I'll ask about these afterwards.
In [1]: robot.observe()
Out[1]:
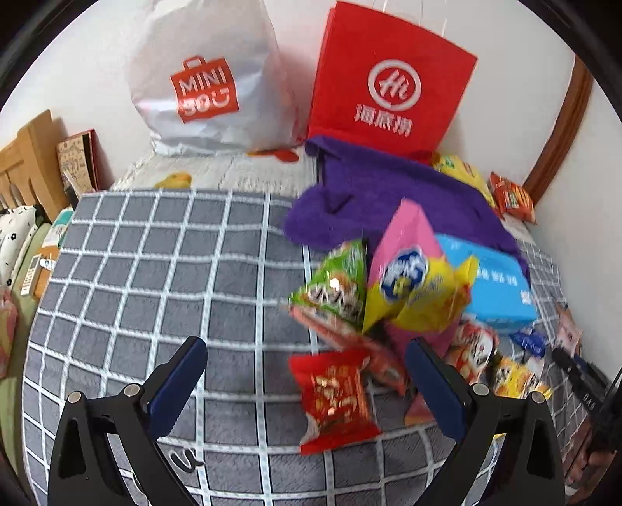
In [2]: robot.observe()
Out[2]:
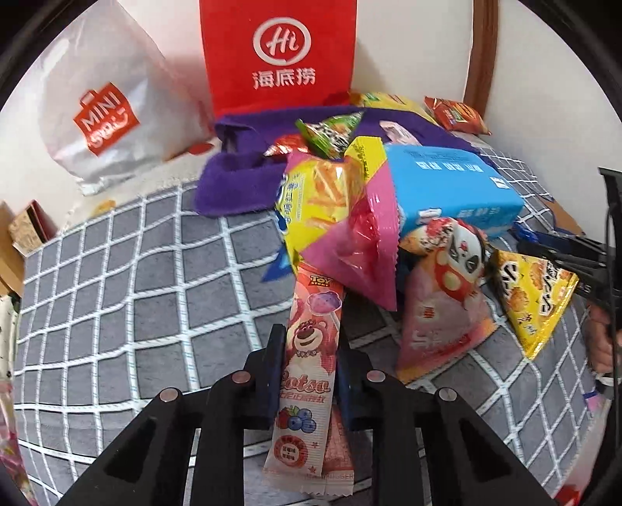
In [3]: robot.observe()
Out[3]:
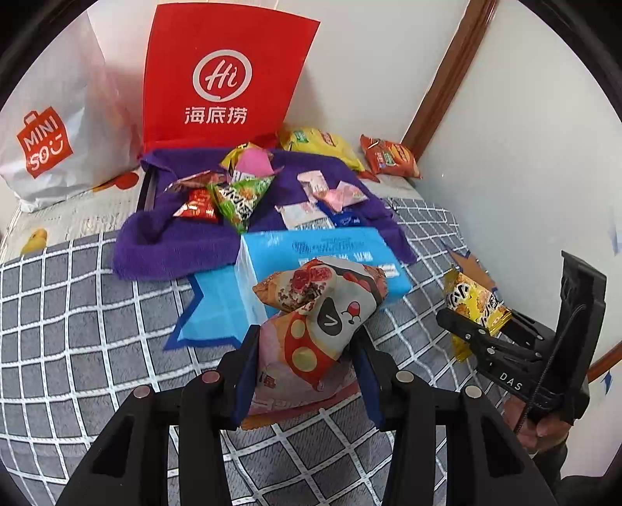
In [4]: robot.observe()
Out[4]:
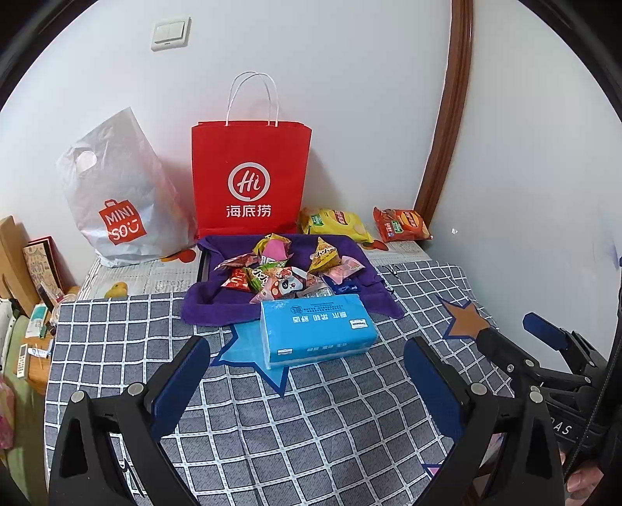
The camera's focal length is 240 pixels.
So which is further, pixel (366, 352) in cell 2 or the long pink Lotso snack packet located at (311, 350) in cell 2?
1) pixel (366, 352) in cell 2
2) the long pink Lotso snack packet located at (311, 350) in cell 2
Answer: 1) pixel (366, 352) in cell 2
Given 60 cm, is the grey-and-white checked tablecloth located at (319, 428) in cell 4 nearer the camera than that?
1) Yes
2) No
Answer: 1) Yes
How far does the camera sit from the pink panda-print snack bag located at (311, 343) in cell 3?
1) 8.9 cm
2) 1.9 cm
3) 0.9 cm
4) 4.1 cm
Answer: 1) 8.9 cm
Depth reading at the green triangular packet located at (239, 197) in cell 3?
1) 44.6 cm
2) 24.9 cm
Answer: 2) 24.9 cm
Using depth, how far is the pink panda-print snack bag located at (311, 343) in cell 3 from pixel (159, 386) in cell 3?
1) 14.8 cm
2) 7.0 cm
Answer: 1) 14.8 cm
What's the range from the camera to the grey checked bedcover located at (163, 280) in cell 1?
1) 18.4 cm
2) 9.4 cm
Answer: 1) 18.4 cm
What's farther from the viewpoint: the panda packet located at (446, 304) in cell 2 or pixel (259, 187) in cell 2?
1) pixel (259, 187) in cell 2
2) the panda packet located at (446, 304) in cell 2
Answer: 1) pixel (259, 187) in cell 2
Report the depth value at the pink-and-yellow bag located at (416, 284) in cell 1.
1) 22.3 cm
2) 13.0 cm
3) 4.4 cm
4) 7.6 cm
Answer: 2) 13.0 cm
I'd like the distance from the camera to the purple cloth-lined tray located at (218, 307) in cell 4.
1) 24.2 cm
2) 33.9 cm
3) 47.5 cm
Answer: 2) 33.9 cm
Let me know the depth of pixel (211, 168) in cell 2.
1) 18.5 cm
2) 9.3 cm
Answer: 1) 18.5 cm
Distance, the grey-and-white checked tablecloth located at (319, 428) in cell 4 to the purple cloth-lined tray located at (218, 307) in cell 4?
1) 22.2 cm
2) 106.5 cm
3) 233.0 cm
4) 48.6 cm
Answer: 1) 22.2 cm
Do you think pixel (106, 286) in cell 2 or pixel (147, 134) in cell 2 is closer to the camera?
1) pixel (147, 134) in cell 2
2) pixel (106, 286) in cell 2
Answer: 2) pixel (106, 286) in cell 2
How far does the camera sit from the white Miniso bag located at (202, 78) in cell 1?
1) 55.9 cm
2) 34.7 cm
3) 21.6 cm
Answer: 3) 21.6 cm
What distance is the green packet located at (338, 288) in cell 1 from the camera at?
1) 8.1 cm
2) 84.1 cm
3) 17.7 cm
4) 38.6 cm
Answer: 3) 17.7 cm
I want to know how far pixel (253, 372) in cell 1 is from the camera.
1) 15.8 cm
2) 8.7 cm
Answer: 1) 15.8 cm
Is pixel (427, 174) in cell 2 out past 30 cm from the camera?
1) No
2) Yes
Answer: 1) No
